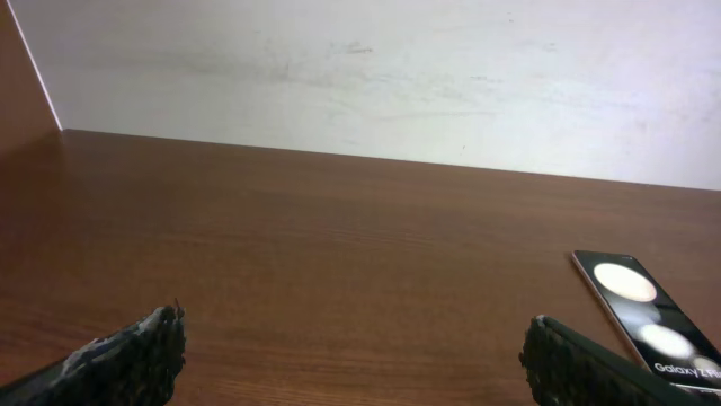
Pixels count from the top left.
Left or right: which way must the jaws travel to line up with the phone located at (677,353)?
Right.
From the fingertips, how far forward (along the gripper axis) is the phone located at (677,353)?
14.8 cm.
